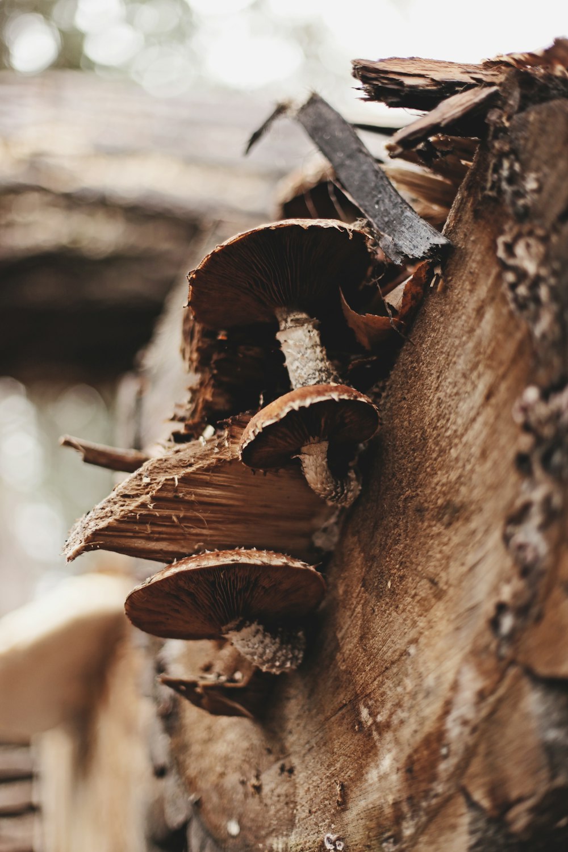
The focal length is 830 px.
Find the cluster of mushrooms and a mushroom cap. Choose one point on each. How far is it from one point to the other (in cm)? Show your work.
Cluster of mushrooms: at (253, 461), depth ≈ 25.0 cm
Mushroom cap: at (223, 593), depth ≈ 25.3 cm
Difference across the image ≈ 4.1 cm
Depth difference = 25.3 − 25.0 = 0.3 cm
Total distance = √(difference across the image² + depth difference²) = √(4.1² + 0.3²) = 4.1 cm
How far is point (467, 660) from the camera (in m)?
0.207
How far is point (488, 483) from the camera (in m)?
0.213
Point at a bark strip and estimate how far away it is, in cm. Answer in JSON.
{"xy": [370, 185], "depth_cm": 26.7}
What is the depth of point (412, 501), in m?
0.241
